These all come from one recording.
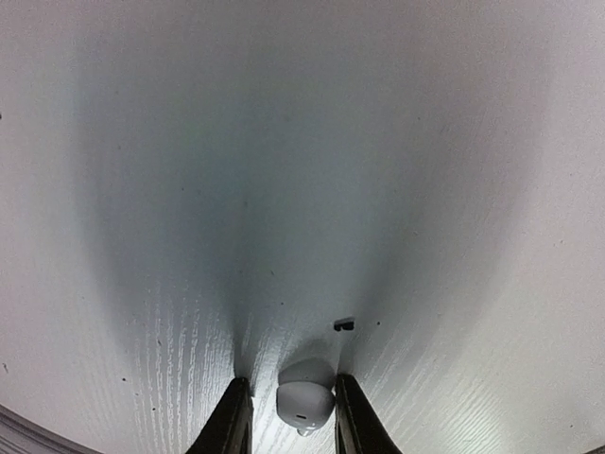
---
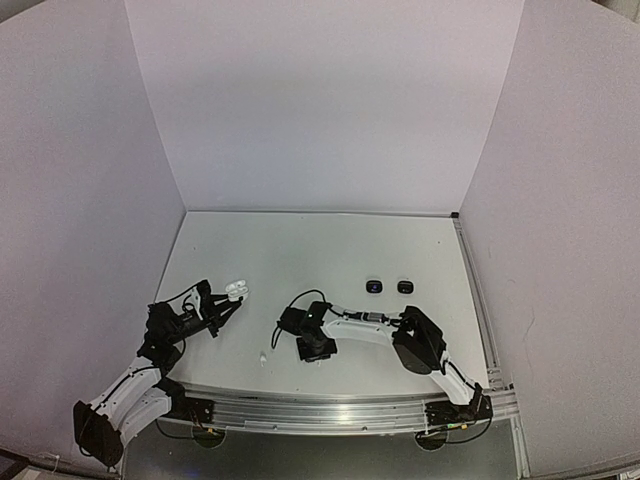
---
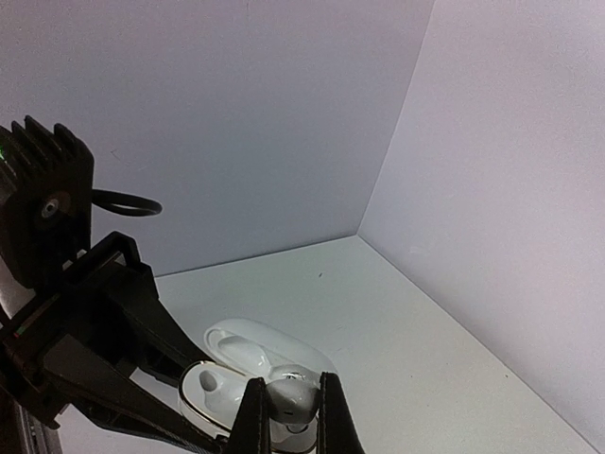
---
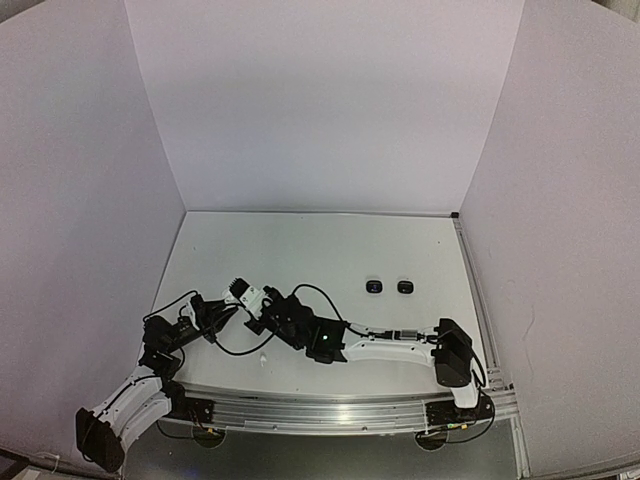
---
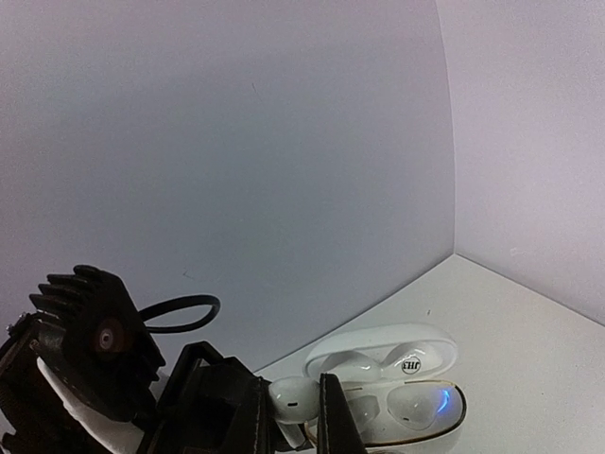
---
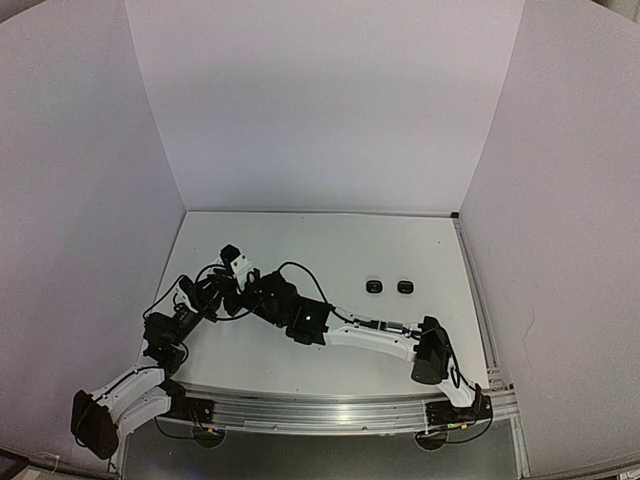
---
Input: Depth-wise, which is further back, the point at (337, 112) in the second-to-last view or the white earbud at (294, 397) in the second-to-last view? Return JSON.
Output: {"value": "point at (337, 112) in the second-to-last view"}
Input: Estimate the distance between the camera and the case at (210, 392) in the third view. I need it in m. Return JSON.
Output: {"value_m": 0.103}
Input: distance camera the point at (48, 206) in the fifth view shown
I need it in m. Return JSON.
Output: {"value_m": 0.311}
